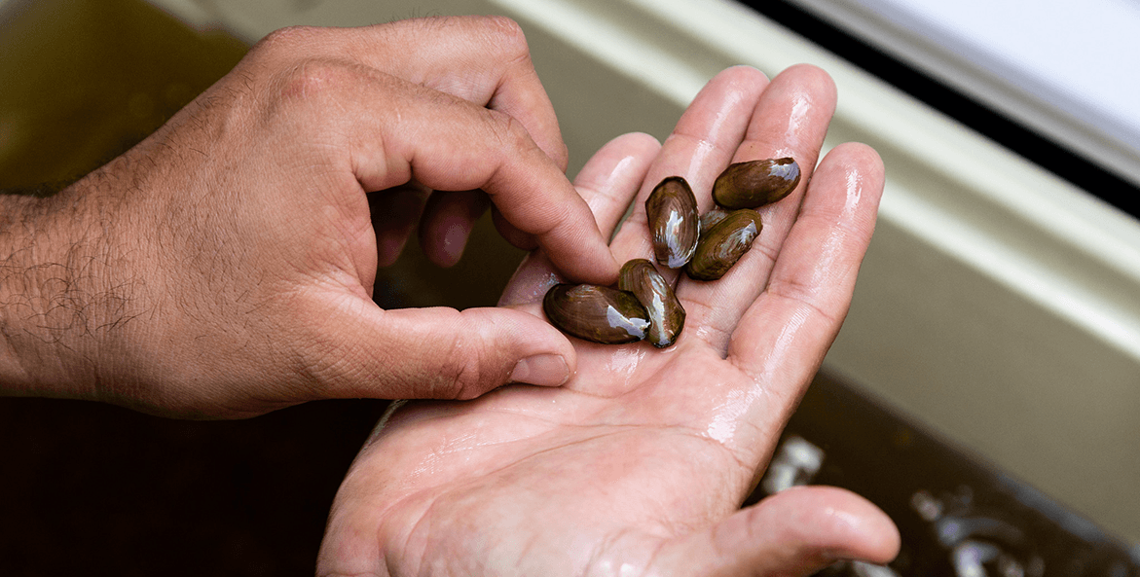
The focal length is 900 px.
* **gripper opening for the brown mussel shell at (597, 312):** 0.6 inches
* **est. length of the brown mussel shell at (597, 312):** 1.1 inches
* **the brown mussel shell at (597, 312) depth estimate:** 9.4 inches
